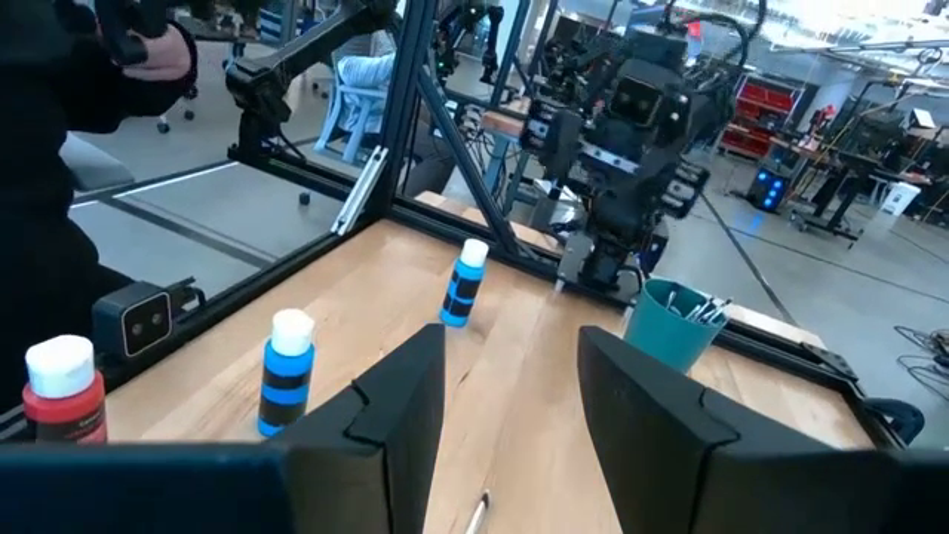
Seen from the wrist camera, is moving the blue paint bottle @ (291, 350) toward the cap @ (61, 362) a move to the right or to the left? Left.
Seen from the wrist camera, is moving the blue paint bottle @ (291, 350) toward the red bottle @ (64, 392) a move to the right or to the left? Left.
